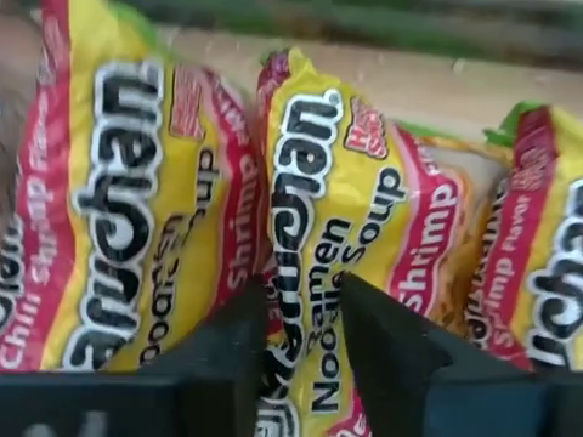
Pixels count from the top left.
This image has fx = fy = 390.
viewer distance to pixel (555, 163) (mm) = 108
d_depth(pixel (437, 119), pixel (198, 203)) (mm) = 86
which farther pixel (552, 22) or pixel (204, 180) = pixel (552, 22)
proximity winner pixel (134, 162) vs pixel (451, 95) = pixel (134, 162)
